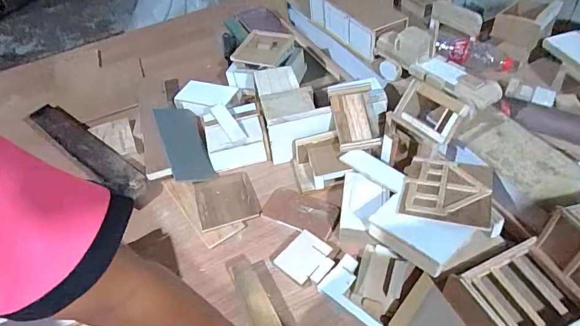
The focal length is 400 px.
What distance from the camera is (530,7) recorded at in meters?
0.96

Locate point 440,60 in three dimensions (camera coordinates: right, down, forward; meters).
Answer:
(0.300, -0.204, 0.789)

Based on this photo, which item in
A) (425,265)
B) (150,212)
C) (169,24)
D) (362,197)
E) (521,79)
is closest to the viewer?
(425,265)

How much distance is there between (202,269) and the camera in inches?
26.37

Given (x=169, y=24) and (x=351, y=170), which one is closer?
(x=351, y=170)

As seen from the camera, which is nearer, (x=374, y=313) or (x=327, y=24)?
(x=374, y=313)

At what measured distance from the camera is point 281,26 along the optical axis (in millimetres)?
1194

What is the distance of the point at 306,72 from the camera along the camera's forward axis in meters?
1.03

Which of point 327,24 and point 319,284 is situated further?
point 327,24

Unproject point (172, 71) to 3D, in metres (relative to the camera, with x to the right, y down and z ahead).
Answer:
(-0.333, -0.260, 1.124)

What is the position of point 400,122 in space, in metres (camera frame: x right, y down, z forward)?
(0.206, -0.075, 0.742)

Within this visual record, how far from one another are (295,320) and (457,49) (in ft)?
2.44

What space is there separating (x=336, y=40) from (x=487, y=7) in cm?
58.7

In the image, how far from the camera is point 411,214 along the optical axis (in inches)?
23.54

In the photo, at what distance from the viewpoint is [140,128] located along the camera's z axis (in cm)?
95.5

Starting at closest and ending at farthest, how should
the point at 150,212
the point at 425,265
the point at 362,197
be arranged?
1. the point at 425,265
2. the point at 362,197
3. the point at 150,212

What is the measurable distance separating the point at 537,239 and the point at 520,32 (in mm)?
544

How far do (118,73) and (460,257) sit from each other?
1034 mm

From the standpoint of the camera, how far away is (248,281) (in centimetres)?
62.2

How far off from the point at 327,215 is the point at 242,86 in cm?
40.5

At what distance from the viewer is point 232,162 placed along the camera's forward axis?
806 mm

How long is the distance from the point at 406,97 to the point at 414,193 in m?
0.19

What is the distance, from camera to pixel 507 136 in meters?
0.72
